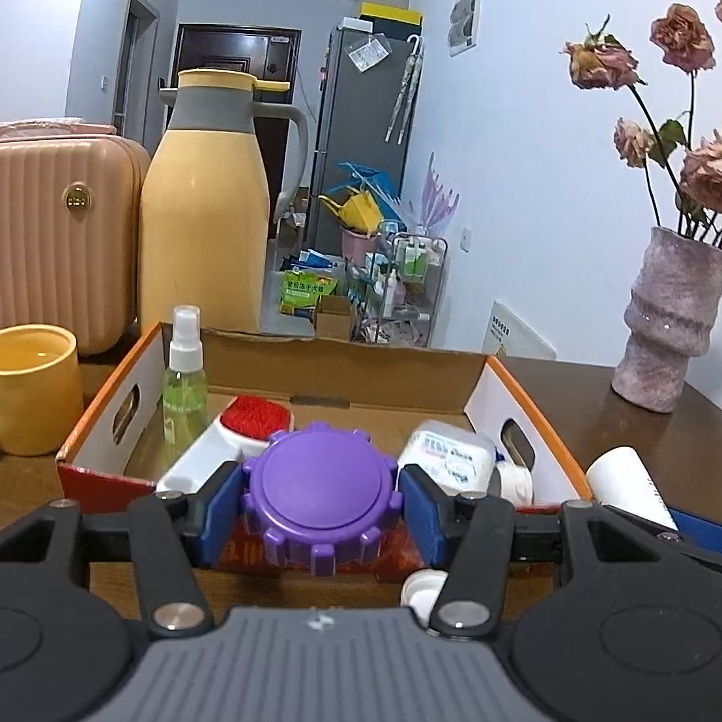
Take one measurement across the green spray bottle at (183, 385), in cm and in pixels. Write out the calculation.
Real size ≈ 3.0 cm
Opposite edges: (162, 386), (206, 385)
Size in pixels = √((206 − 162)² + (386 − 385)²) = 44 px
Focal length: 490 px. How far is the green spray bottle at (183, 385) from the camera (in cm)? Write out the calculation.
Depth = focal length × real size / size in pixels = 490 × 3.0 / 44 = 33.4 cm
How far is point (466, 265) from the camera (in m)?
1.846
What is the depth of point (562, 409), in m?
0.533
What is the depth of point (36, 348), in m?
0.381
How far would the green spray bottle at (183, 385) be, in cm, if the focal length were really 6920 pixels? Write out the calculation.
Depth = focal length × real size / size in pixels = 6920 × 3.0 / 44 = 471.8 cm
